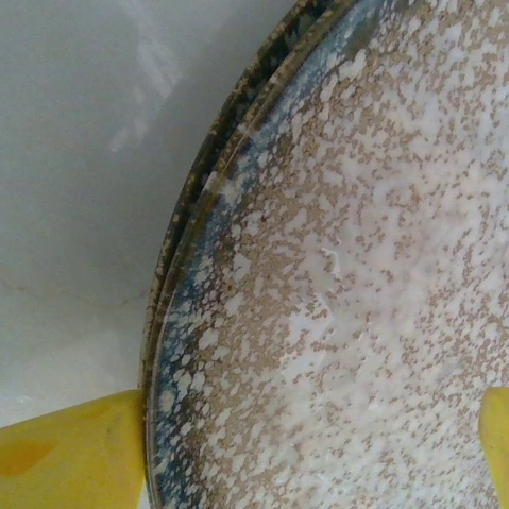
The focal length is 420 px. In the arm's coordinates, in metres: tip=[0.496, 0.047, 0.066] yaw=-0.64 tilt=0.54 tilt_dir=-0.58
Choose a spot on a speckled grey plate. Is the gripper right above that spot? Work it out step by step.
Speckled grey plate: pixel (472, 119)
Spot straight below the gripper: (275, 358)
Gap right in the picture ≈ 0.064 m
Gap up in the picture ≈ 0.056 m
Picture right, in the arm's axes = (cos(yaw), sin(yaw)) = (cos(-0.64), sin(-0.64)) = (0.802, -0.597)
Picture up, in the arm's axes = (-sin(yaw), cos(yaw)) = (0.597, 0.802)
Move = gap right × picture right + gap up × picture up = 0.064 × (0.802, -0.597) + 0.056 × (0.597, 0.802) = (0.085, 0.007) m
Goal = tip + move = (0.496, 0.047) + (0.085, 0.007) = (0.581, 0.054) m
Length of the move = √(0.085² + 0.007²) = 0.085 m
Lined up (within 0.02 m)? 0.085 ≥ 0.02, so no
